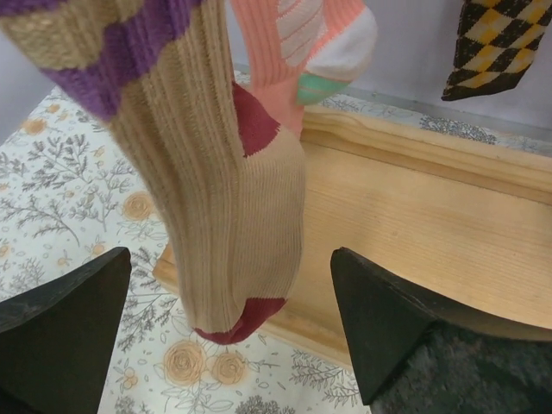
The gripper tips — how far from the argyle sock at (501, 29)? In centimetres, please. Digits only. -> 30.2
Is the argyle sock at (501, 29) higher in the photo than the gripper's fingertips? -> yes
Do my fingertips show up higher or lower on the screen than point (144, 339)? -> higher
